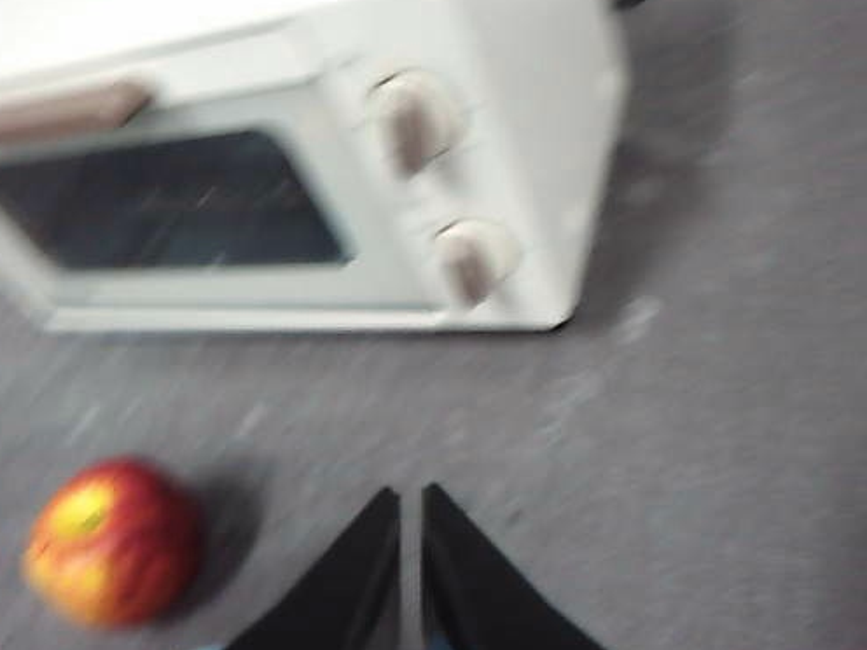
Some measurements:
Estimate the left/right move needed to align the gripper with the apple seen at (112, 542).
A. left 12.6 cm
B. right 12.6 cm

A. left 12.6 cm

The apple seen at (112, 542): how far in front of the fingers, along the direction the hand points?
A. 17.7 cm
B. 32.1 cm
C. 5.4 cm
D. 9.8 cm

A. 17.7 cm

